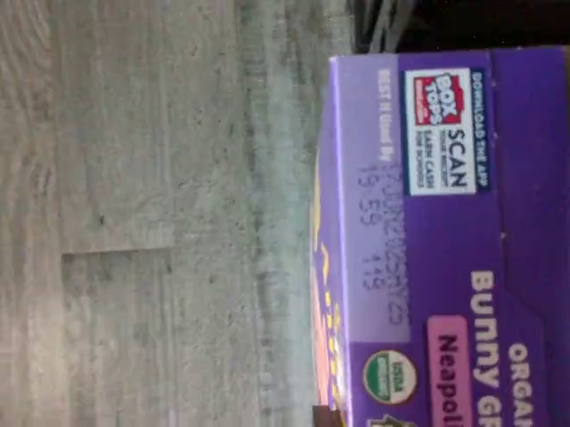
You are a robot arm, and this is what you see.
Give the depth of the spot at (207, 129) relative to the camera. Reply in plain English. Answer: It's roughly 40.4 centimeters from the lens.
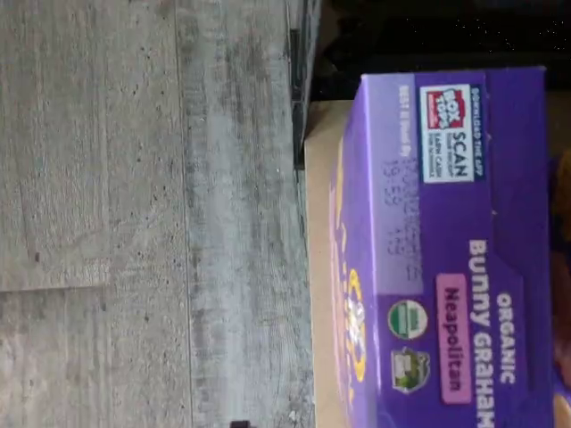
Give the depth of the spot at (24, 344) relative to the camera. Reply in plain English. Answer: It's roughly 39.8 centimeters from the lens.
